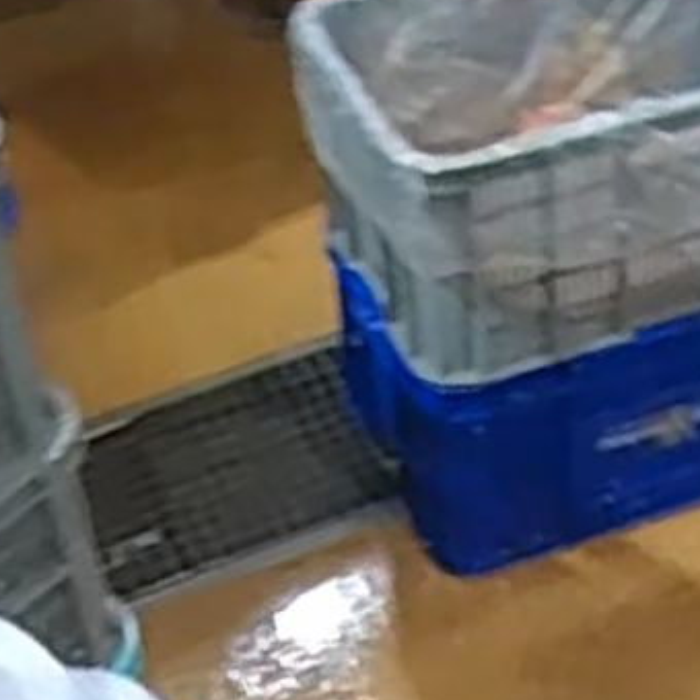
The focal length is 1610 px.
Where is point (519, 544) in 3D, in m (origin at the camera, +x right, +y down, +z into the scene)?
(0.176, 0.202, 1.684)

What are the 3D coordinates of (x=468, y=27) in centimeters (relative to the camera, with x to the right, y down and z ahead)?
(12.5, -34.1, 169.3)

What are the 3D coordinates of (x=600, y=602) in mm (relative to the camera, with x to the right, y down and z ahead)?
(252, 254, 1636)

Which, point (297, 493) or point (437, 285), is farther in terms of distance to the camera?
point (297, 493)

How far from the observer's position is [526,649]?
1.626 metres

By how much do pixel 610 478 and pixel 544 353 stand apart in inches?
7.68

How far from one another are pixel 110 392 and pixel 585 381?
0.750 metres

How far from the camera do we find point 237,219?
6.993ft

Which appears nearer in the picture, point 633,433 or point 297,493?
point 633,433

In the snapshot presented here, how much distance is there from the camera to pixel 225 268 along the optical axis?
210.8cm

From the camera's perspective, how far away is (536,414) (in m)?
1.575

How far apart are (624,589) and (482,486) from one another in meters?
0.176

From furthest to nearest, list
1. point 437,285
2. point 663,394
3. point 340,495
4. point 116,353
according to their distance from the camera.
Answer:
point 116,353 → point 340,495 → point 663,394 → point 437,285

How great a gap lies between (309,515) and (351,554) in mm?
88

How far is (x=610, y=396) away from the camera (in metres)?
1.590

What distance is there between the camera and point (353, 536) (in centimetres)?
175.4

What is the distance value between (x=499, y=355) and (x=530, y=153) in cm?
21.6

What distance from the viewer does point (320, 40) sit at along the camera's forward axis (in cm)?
152.8

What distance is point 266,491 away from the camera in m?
1.828

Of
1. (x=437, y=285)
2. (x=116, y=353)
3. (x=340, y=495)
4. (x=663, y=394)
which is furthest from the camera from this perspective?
(x=116, y=353)

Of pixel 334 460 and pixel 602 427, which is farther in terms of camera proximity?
pixel 334 460

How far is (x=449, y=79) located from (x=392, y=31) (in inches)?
4.02

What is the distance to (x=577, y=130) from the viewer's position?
1415 millimetres
